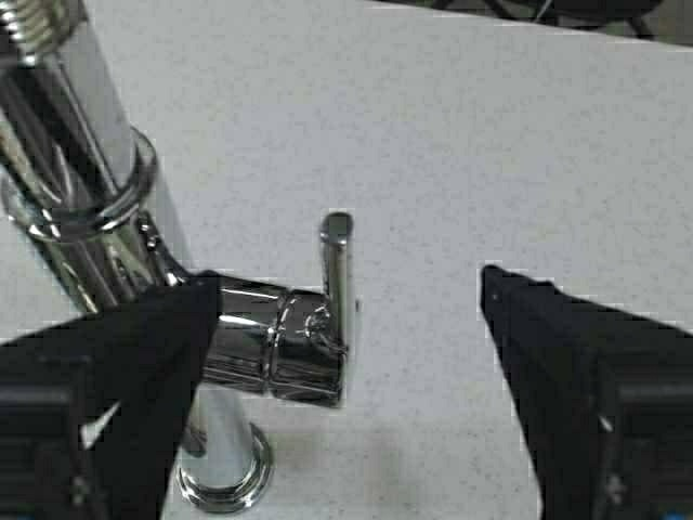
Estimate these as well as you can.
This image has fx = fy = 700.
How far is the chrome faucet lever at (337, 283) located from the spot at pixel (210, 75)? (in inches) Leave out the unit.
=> 16.3
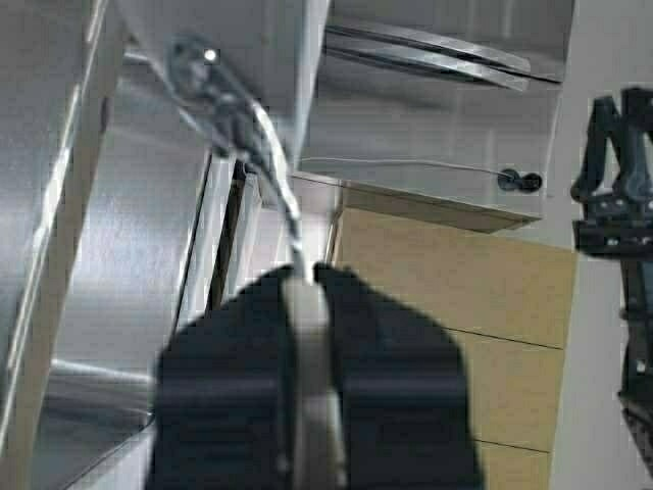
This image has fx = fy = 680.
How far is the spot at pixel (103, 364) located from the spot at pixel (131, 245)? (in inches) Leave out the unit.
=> 5.0
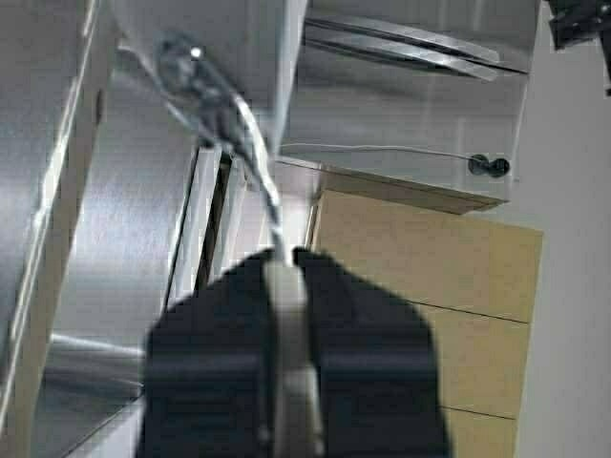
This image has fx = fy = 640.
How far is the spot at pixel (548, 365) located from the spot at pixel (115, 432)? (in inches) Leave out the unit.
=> 104.4
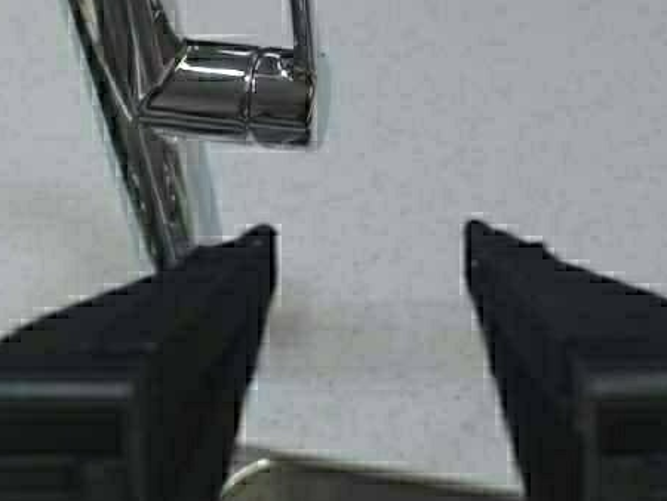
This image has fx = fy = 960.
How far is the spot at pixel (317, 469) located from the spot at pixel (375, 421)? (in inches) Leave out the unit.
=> 1.4
